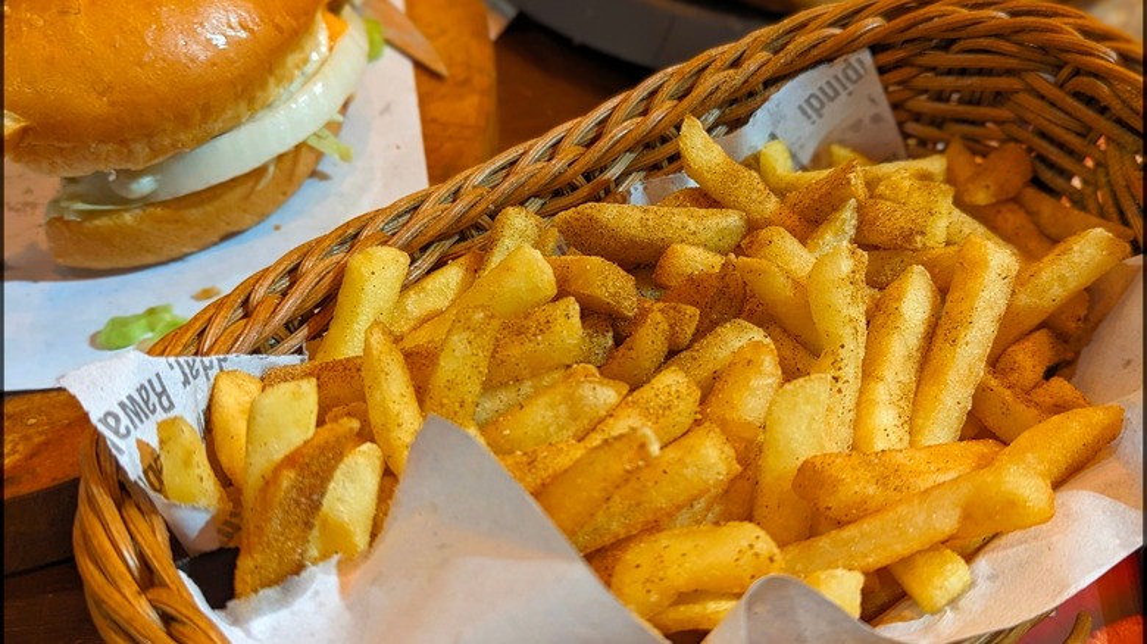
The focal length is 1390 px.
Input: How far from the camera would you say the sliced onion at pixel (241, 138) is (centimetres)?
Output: 38 centimetres
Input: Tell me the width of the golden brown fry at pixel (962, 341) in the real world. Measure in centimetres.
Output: 1 centimetre
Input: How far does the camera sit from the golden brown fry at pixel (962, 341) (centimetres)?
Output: 28 centimetres
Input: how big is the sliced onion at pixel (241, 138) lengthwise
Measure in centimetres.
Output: 9 centimetres
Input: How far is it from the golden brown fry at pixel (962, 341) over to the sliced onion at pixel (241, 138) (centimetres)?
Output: 20 centimetres
